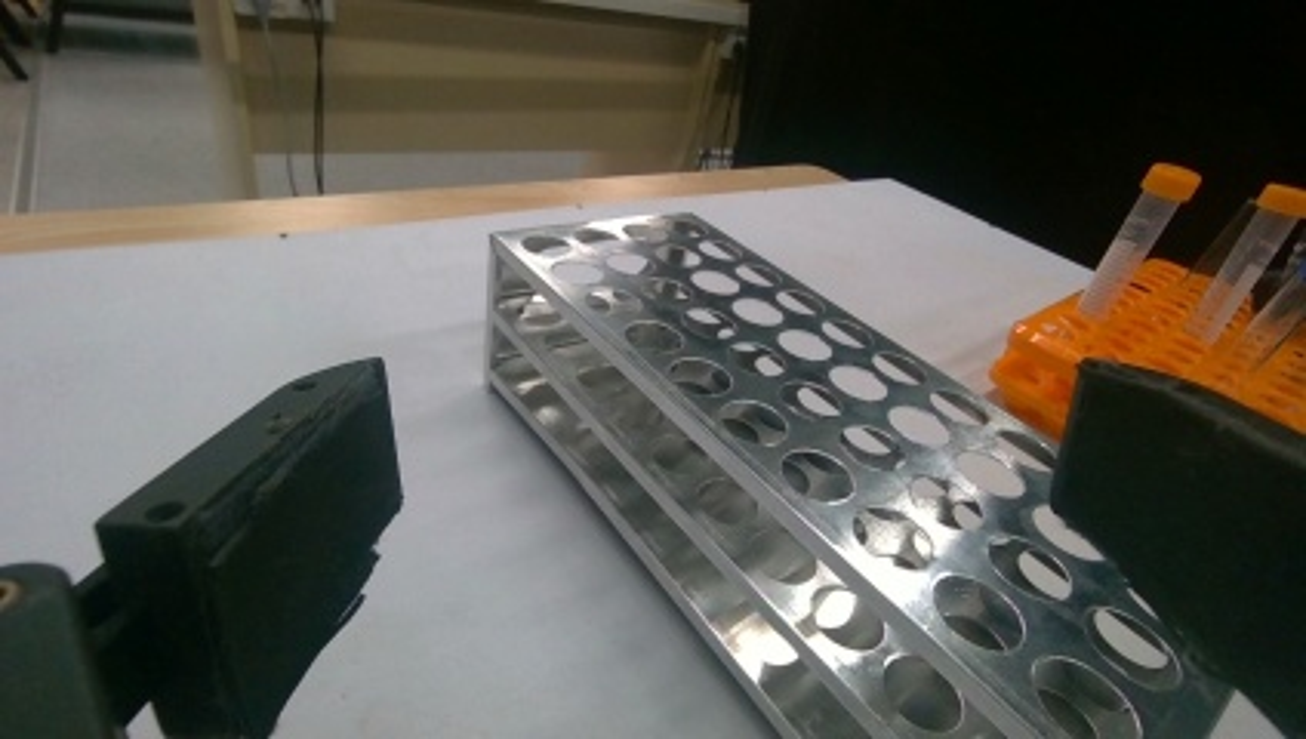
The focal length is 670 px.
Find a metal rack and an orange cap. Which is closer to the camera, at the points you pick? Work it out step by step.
Metal rack: at (817, 488), depth ≈ 16.5 cm
Orange cap: at (1172, 183), depth ≈ 31.4 cm
Compare the depths: 16.5 < 31.4
Answer: metal rack
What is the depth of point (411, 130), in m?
1.521
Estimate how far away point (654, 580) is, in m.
0.221
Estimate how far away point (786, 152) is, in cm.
156.9
